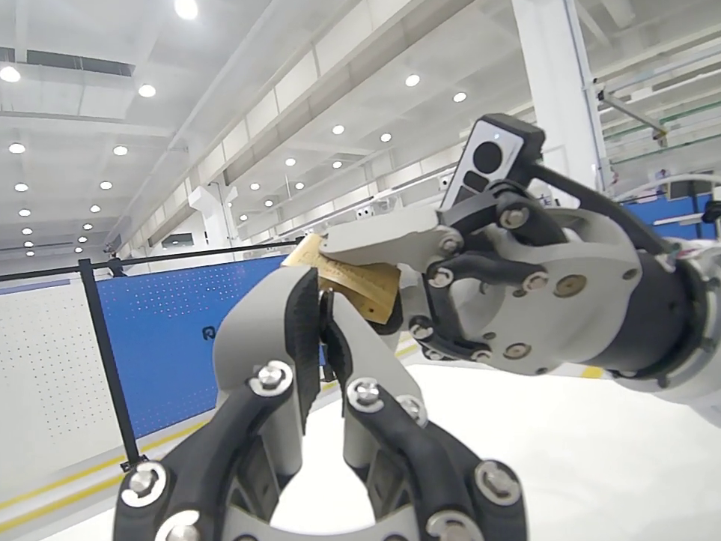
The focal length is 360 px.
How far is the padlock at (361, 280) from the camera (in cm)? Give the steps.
Physical size ~ 4.6 cm
Opposite edges: (301, 241), (395, 303)
Apparent size = sqrt((395 - 301)**2 + (303 - 241)**2) = 113 px
Distance = focal length * physical size / apparent size = 360 * 4.6 / 113 = 14.7 cm
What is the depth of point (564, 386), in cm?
53.5
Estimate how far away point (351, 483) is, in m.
0.408
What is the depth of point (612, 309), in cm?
13.8
